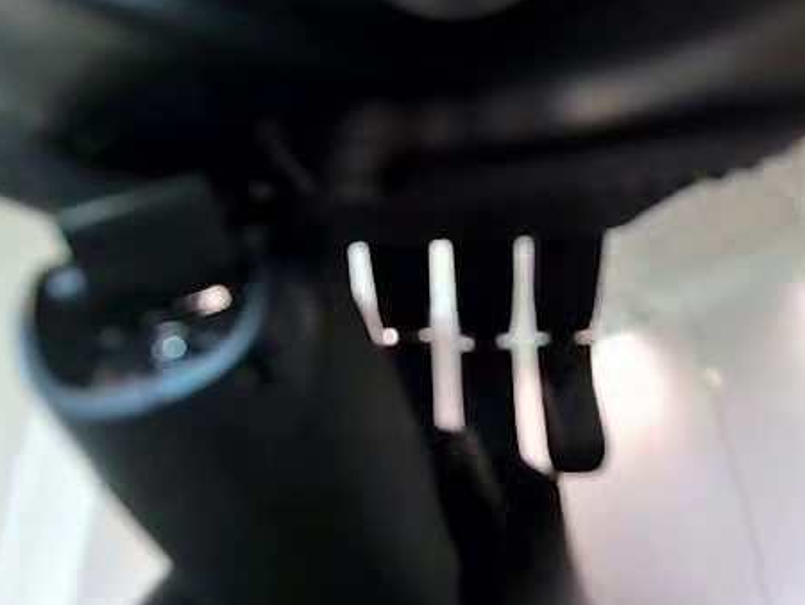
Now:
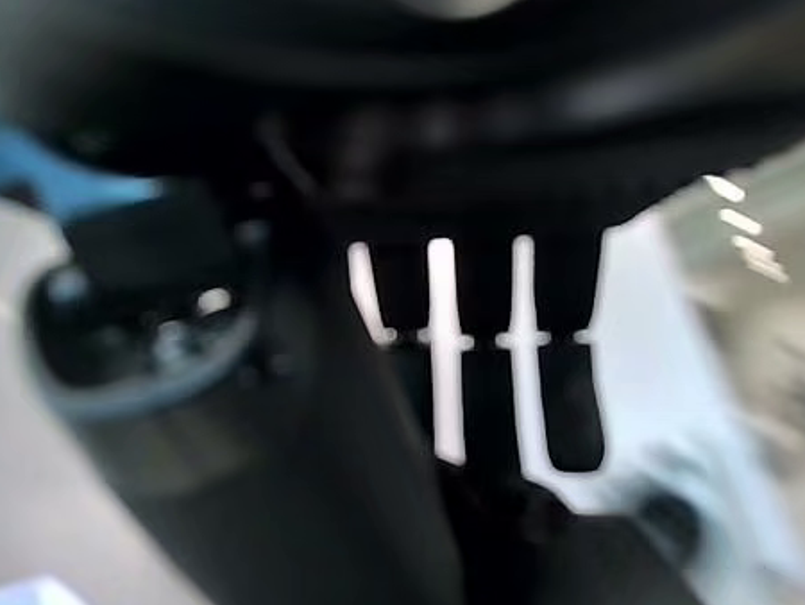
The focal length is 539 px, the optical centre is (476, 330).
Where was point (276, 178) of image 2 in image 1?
on the gripper
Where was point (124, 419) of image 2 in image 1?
on the gripper
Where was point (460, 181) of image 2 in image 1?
on the gripper
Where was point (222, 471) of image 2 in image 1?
on the gripper
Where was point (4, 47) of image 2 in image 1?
on the gripper
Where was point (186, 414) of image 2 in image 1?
on the gripper
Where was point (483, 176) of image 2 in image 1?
on the gripper
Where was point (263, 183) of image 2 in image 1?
on the gripper
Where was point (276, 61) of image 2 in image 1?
on the gripper
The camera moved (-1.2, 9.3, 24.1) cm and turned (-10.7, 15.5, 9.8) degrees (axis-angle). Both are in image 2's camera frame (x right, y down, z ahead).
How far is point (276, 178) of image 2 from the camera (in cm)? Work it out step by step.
In image 1: it moves with the camera, so can't triangulate
Estimated depth ≈ 5.6 cm
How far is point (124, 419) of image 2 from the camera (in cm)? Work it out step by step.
In image 1: it moves with the camera, so can't triangulate
Estimated depth ≈ 5.5 cm
